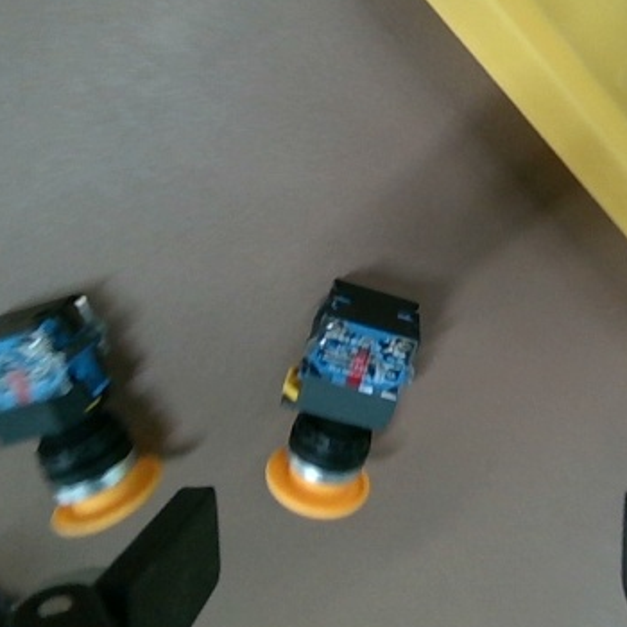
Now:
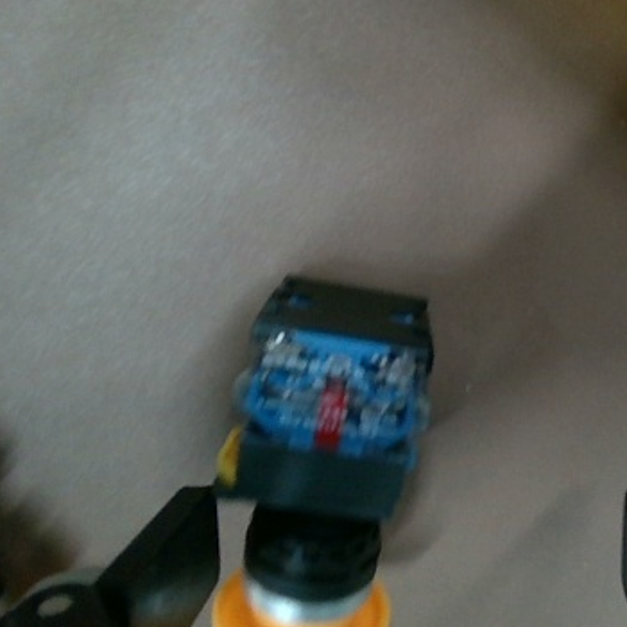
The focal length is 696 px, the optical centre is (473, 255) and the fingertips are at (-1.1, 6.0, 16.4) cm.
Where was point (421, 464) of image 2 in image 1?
[401, 401]
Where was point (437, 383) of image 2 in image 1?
[418, 356]
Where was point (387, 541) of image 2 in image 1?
[374, 442]
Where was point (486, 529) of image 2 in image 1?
[434, 444]
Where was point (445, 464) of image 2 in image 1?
[414, 402]
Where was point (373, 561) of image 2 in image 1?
[366, 453]
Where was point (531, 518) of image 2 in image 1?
[463, 442]
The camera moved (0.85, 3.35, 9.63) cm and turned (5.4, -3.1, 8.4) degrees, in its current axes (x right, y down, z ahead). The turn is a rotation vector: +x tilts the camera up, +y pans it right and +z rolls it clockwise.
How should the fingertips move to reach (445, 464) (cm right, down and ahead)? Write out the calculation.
Same point in image 1: (414, 402)
Lens distortion: small
With the camera's turn undone = (414, 402) rotated by (-5.4, 3.1, -8.4) degrees = (478, 476)
Disparity in x = 478 - 445 = 33 px
Pixels from centre = 478 - 473 = 5 px
Depth = (focal length * move right - pixels from centre * move ahead) / disparity = (696 * 0.85 - 5 * 9.63) / 33 = (591.6 - 48.15) / 33 = 543.45 / 33 = 16.5 cm
Right of the camera = (x - centre x) * depth / focal length = (445 - 473) * 16.5 / 696 = -0.7 cm
Down from the camera = (y - centre y) * depth / focal length = (464 - 255) * 16.5 / 696 = 5.0 cm
From the fingertips = (right, down, depth) - fingertips = (-0.7, 5.0, 16.5) - (-1.1, 6.0, 16.4) = (0.4, -1.0, 0.1) cm
Between the fingers? yes
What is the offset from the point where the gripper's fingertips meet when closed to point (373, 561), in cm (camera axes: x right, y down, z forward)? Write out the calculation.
Same point in image 1: (366, 453)
Lens distortion: small
With the camera's turn undone = (366, 453) rotated by (-5.4, 3.1, -8.4) degrees = (437, 536)
Disparity in x = 437 - 373 = 64 px
Pixels from centre = 437 - 473 = -36 px
Depth = (focal length * move right - pixels from centre * move ahead) / disparity = (696 * 0.85 - (-36) * 9.63) / 64 = (591.6 - (-346.68)) / 64 = 938.28 / 64 = 14.7 cm
Right of the camera = (x - centre x) * depth / focal length = (373 - 473) * 14.7 / 696 = -2.1 cm
Down from the camera = (y - centre y) * depth / focal length = (561 - 255) * 14.7 / 696 = 6.5 cm
From the fingertips = (right, down, depth) - fingertips = (-2.1, 6.5, 14.7) - (-1.1, 6.0, 16.4) = (-1.0, 0.5, -1.7) cm
Between the fingers? yes
